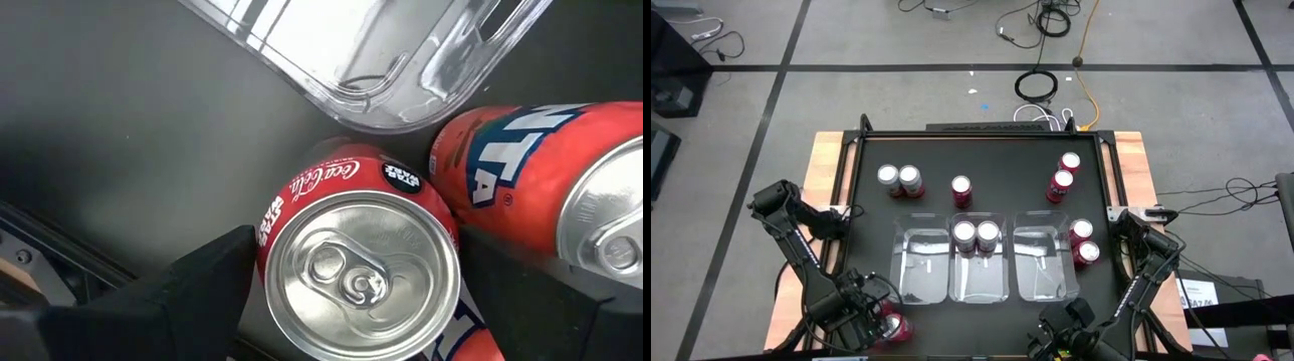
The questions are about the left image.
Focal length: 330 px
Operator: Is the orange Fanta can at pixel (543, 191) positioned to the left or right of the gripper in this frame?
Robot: right
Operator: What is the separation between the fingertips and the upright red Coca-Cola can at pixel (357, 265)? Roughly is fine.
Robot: 2 cm
